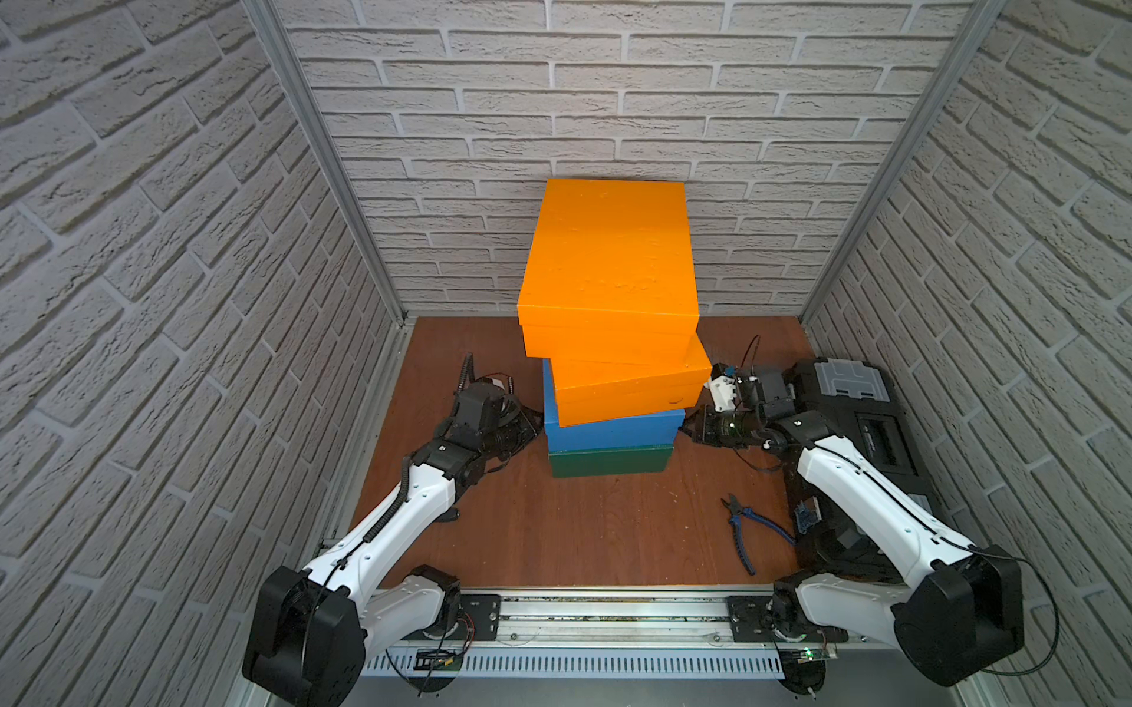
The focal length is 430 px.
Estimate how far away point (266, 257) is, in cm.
73.8
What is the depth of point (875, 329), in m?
0.982
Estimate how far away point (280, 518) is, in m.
0.788
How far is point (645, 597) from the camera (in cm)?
79.0
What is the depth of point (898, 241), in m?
0.914
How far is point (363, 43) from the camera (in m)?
0.757
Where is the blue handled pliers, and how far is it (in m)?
(737, 510), 0.872 m
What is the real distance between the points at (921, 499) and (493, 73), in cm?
106.8
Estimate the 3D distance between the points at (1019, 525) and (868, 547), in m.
0.227
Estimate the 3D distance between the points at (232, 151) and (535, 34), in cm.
52.5
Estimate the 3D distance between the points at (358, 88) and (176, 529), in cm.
79.3
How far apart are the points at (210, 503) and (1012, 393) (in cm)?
123.5
